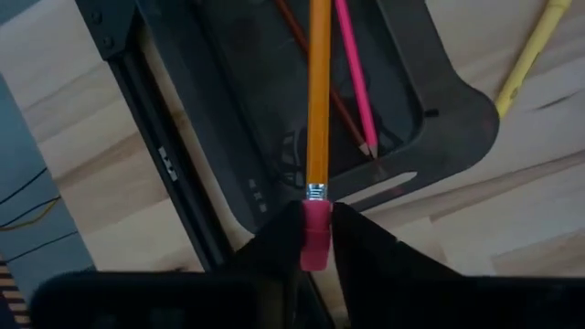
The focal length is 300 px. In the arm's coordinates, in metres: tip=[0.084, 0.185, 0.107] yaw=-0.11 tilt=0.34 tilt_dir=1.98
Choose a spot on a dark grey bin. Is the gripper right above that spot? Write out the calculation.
Dark grey bin: pixel (402, 101)
Going straight down, the gripper lands at: (321, 218)
Error right in the image ~ 0.048 m
Error up in the image ~ 0.060 m
Image right, in the arm's axes = (cos(yaw), sin(yaw)) = (cos(-0.11), sin(-0.11)) = (0.994, -0.110)
Image up, in the arm's axes = (-sin(yaw), cos(yaw)) = (0.110, 0.994)
Move = error right * image right + error up * image up = 0.048 * (0.994, -0.110) + 0.060 * (0.110, 0.994) = (0.054, 0.054) m
New position = tip + move = (0.084, 0.185) + (0.054, 0.054) = (0.138, 0.239) m
Distance to move = sqrt(0.054**2 + 0.054**2) = 0.076 m
Lined up (within 0.02 m)? 0.076 >= 0.02, so no
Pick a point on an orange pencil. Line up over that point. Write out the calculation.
Orange pencil: pixel (319, 91)
Going straight down, the gripper lands at: (321, 218)
Error right in the image ~ -0.001 m
Error up in the image ~ 0.046 m
Image right, in the arm's axes = (cos(yaw), sin(yaw)) = (cos(-0.11), sin(-0.11)) = (0.994, -0.110)
Image up, in the arm's axes = (-sin(yaw), cos(yaw)) = (0.110, 0.994)
Move = error right * image right + error up * image up = -0.001 * (0.994, -0.110) + 0.046 * (0.110, 0.994) = (0.004, 0.046) m
New position = tip + move = (0.084, 0.185) + (0.004, 0.046) = (0.088, 0.231) m
Distance to move = sqrt(0.004**2 + 0.046**2) = 0.046 m
Lined up before moving (within 0.02 m)? 0.046 >= 0.02, so no
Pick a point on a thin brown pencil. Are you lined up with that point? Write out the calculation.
Thin brown pencil: pixel (296, 30)
Going straight down, the gripper lands at: (321, 218)
Error right in the image ~ -0.028 m
Error up in the image ~ 0.113 m
Image right, in the arm's axes = (cos(yaw), sin(yaw)) = (cos(-0.11), sin(-0.11)) = (0.994, -0.110)
Image up, in the arm's axes = (-sin(yaw), cos(yaw)) = (0.110, 0.994)
Move = error right * image right + error up * image up = -0.028 * (0.994, -0.110) + 0.113 * (0.110, 0.994) = (-0.015, 0.115) m
New position = tip + move = (0.084, 0.185) + (-0.015, 0.115) = (0.069, 0.300) m
Distance to move = sqrt((-0.015)**2 + 0.115**2) = 0.116 m
Lined up (within 0.02 m)? 0.116 >= 0.02, so no
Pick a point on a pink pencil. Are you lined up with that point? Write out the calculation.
Pink pencil: pixel (356, 77)
Going straight down, the gripper lands at: (321, 218)
Error right in the image ~ 0.016 m
Error up in the image ~ 0.077 m
Image right, in the arm's axes = (cos(yaw), sin(yaw)) = (cos(-0.11), sin(-0.11)) = (0.994, -0.110)
Image up, in the arm's axes = (-sin(yaw), cos(yaw)) = (0.110, 0.994)
Move = error right * image right + error up * image up = 0.016 * (0.994, -0.110) + 0.077 * (0.110, 0.994) = (0.024, 0.075) m
New position = tip + move = (0.084, 0.185) + (0.024, 0.075) = (0.108, 0.260) m
Distance to move = sqrt(0.024**2 + 0.075**2) = 0.079 m
Lined up (within 0.02 m)? 0.079 >= 0.02, so no
